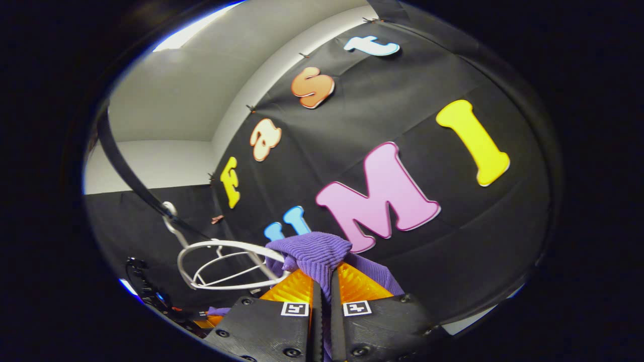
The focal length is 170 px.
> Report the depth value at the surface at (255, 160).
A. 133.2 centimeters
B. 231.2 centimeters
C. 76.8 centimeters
C.
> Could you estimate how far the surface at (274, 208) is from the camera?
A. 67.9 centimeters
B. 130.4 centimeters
A.
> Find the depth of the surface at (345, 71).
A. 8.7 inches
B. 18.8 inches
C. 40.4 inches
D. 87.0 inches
B.
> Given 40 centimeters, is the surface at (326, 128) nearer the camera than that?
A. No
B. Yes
A.
